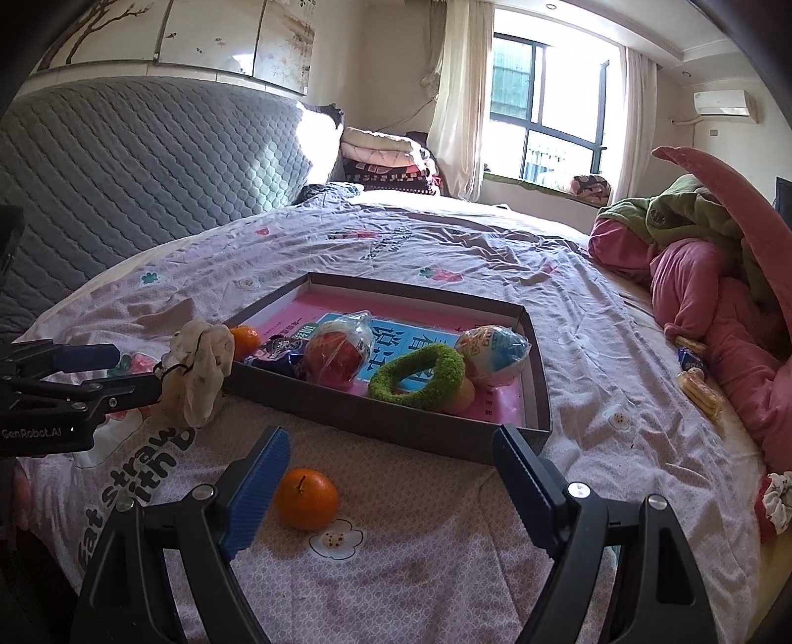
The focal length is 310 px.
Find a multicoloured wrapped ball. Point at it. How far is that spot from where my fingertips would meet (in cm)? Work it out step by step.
Where the fingertips would meet: pixel (395, 430), depth ≈ 12.9 cm
Multicoloured wrapped ball: pixel (493, 352), depth ≈ 22.0 cm
Ahead = object depth − fingertip depth = 22.0 − 12.9 = 9.1 cm
Right of the fingertips ≈ 7.4 cm
Down from the fingertips ≈ -3.2 cm
Straight-line distance = √(ahead² + right² + down²) = √(9.1² + 7.4² + (-3.2)²) = 12.2 cm
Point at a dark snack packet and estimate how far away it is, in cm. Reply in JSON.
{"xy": [277, 349], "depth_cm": 24.4}
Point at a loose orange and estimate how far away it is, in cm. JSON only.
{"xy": [307, 499], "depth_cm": 14.5}
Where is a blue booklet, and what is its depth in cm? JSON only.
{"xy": [396, 342], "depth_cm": 31.3}
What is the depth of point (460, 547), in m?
0.139
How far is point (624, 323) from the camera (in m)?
0.373
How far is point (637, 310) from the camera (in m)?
0.505
